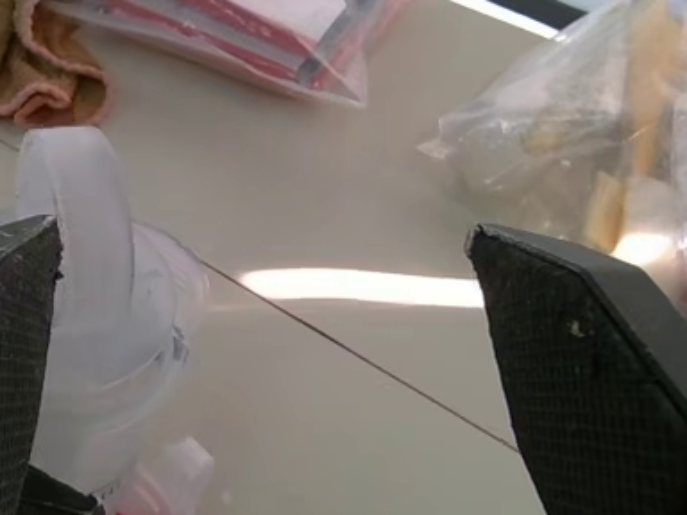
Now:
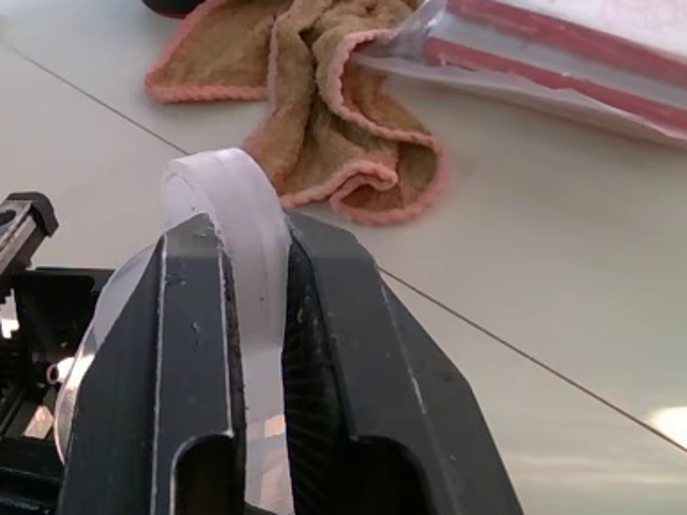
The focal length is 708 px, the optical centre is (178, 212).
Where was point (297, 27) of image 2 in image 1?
out of view
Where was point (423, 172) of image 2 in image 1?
[94, 100]
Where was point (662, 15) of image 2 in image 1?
out of view
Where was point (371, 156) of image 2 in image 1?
[50, 81]
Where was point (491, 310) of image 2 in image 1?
[130, 198]
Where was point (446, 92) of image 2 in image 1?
[122, 42]
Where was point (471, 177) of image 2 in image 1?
[131, 106]
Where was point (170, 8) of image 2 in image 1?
out of view
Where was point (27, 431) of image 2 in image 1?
out of view
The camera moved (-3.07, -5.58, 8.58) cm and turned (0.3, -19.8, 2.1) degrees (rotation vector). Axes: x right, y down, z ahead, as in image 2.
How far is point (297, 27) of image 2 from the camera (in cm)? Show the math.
In image 1: out of view, so can't triangulate
Depth ≈ 48.7 cm
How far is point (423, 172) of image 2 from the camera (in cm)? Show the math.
In image 1: (94, 100)
Lens distortion: small
With the camera's turn undone = (94, 100) rotated by (-0.3, 19.8, -2.1) degrees = (338, 100)
Disparity in x = 338 − 423 = -85 px
Pixels from centre = 338 − 178 = 160 px
Depth = (focal length × move right − pixels from centre × move ahead) / disparity = (708 × (-3.07) − 160 × 8.58) / (-85) = (-2173.56 − 1372.8) / (-85) = -3546.36 / (-85) = 41.7 cm
